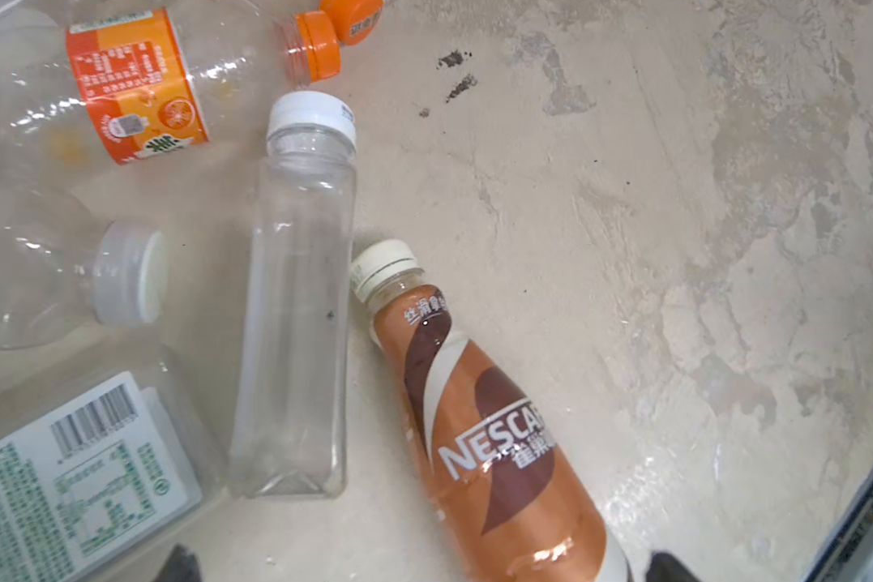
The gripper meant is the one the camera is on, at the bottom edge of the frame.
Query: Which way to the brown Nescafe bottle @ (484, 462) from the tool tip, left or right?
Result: Right
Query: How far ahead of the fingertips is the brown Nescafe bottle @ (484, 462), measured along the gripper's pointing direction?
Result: Roughly 8.8 cm
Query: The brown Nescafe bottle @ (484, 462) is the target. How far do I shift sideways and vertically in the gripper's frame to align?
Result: 2.4 cm to the right; 6.3 cm down
